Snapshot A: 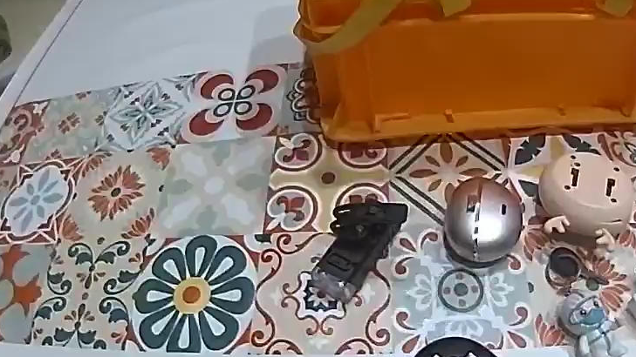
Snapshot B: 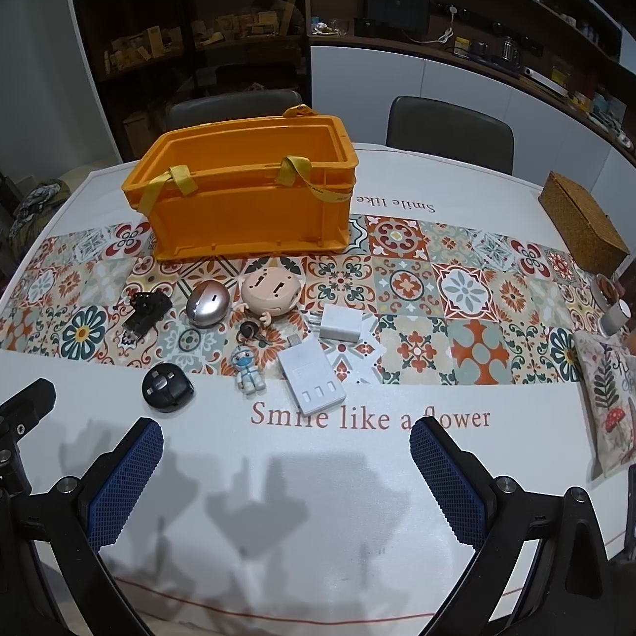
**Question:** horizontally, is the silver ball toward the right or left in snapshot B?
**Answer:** left

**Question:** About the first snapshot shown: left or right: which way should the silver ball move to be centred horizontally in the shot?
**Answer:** left

